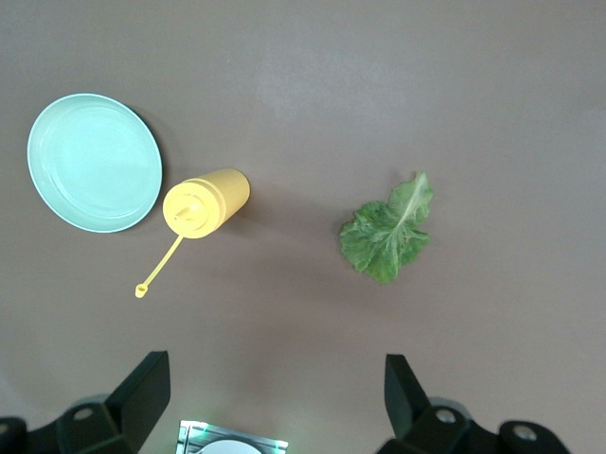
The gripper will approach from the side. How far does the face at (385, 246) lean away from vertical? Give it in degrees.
85
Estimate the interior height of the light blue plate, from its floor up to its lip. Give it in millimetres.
16
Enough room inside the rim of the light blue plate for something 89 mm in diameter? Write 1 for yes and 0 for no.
1
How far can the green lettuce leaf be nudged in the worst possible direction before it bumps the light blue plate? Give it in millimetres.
273
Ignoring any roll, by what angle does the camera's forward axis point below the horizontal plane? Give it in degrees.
76
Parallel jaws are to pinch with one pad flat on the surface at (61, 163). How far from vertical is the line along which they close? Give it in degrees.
5
